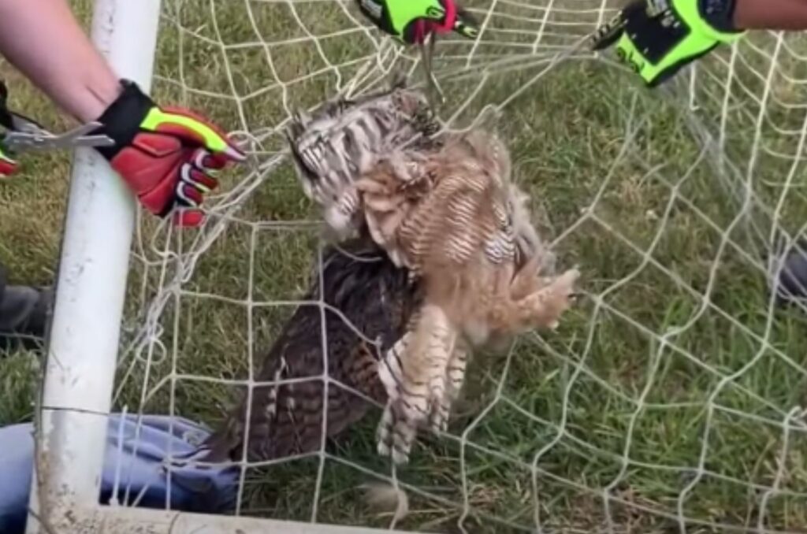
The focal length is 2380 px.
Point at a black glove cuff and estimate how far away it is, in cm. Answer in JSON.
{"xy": [124, 119], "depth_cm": 287.0}
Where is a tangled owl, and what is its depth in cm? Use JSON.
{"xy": [438, 249], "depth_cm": 294.3}
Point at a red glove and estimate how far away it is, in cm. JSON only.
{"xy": [164, 153], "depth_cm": 289.0}
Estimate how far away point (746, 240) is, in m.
3.47
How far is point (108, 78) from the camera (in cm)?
288.4
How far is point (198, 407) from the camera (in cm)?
334.3
